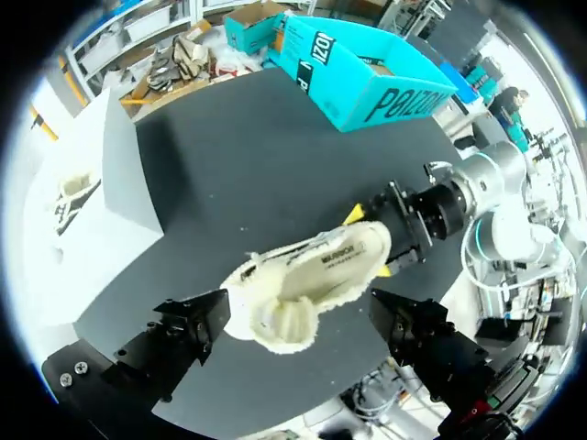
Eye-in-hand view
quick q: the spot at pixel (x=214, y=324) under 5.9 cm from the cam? No.
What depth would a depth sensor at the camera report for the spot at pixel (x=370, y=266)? About 25.4 cm.
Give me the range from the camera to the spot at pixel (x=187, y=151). About 27.9 cm.
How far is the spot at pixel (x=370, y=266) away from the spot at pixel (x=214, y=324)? About 22.1 cm.
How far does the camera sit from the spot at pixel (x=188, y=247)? About 24.9 cm.
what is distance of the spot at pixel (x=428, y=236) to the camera About 24.1 cm.
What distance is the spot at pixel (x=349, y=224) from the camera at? About 27.8 cm.
